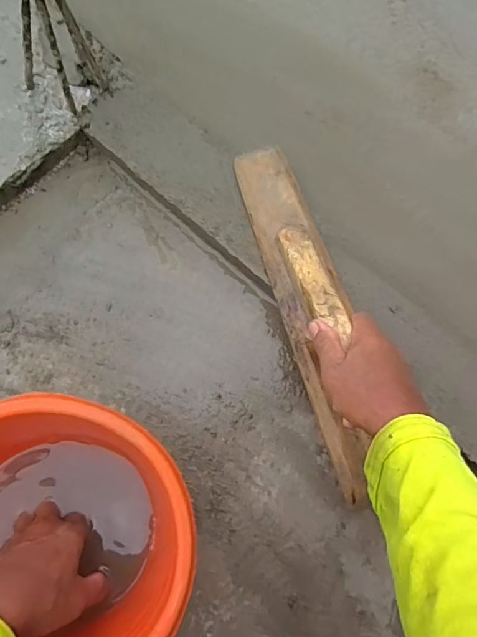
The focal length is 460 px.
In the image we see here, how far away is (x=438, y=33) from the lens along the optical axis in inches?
24.99

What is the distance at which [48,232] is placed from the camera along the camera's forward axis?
55.1 centimetres

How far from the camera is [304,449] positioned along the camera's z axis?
501 mm

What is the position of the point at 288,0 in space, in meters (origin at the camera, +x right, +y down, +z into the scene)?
(0.069, -0.437, 0.634)

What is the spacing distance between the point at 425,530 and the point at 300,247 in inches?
11.16

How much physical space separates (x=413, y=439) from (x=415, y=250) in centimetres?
28.2

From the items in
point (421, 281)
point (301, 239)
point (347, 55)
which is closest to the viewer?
point (301, 239)

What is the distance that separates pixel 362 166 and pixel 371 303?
0.194m

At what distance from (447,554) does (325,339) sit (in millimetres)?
190

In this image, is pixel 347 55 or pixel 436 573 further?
pixel 347 55

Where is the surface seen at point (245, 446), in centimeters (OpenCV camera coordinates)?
(0.7, 13.9, 50.0)

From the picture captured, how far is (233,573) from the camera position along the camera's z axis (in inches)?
18.56

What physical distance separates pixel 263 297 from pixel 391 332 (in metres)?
0.146

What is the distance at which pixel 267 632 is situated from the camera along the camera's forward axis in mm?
460

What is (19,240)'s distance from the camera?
1.806 feet

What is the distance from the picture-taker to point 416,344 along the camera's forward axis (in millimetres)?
488

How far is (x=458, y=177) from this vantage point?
0.578 metres

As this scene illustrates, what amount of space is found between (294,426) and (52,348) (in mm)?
286

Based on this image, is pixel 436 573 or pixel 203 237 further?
pixel 203 237

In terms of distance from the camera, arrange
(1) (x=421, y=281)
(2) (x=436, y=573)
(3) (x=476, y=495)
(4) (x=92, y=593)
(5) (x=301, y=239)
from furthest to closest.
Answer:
(1) (x=421, y=281)
(5) (x=301, y=239)
(4) (x=92, y=593)
(3) (x=476, y=495)
(2) (x=436, y=573)

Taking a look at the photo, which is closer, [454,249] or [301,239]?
[301,239]

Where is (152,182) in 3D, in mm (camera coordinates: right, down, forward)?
(-98, -156, 529)

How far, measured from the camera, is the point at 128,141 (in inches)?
21.34
